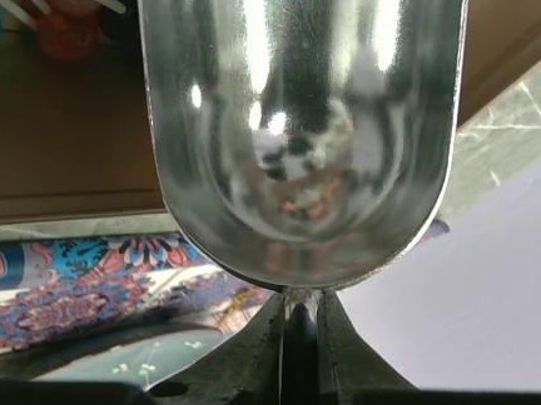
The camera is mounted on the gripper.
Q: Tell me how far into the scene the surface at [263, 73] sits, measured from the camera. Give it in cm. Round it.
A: 10
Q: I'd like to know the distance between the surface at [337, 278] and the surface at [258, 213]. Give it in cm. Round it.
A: 2
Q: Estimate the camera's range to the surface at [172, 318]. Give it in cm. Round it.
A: 40
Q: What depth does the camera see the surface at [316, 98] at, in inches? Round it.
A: 4
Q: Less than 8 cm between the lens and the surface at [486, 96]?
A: Nope
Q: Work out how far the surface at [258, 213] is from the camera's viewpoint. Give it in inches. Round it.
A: 4
